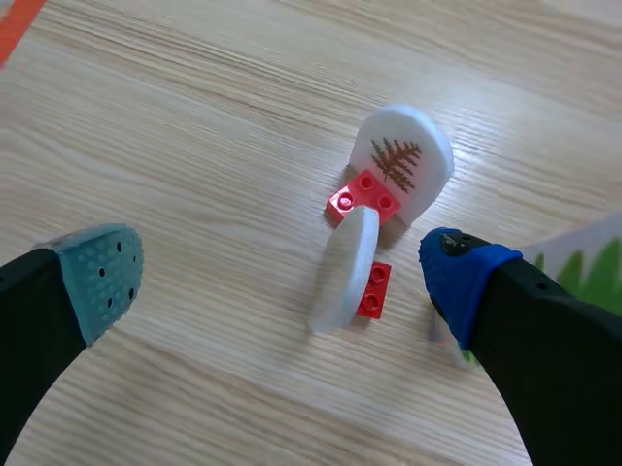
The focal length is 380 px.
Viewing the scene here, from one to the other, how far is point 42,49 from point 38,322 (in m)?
0.27

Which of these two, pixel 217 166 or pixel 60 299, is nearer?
pixel 60 299

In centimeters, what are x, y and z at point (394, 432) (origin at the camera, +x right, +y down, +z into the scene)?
(4.6, 12.1, 22.6)

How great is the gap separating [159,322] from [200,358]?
0.03 meters

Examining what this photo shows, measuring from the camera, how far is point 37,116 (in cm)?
25.4

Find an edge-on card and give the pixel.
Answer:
(345, 263)

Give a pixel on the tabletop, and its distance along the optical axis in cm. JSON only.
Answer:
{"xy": [195, 146], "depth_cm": 25.7}

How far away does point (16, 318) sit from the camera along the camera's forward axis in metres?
0.07

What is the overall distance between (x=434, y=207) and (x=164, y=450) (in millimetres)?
221

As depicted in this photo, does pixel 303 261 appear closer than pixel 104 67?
Yes

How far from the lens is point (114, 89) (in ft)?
0.86

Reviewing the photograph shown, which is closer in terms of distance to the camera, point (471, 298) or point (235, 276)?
point (471, 298)

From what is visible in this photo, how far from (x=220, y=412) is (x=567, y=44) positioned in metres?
0.37

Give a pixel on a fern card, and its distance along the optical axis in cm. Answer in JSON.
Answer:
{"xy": [400, 160], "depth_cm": 20.2}

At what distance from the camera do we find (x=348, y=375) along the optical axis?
0.760 feet

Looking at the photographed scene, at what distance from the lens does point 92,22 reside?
0.27 meters

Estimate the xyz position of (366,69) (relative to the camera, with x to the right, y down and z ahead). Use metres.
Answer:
(0.037, -0.119, 0.278)

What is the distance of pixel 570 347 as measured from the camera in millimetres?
66

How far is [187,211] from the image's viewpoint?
0.25 meters

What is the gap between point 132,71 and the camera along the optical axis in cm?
26.6
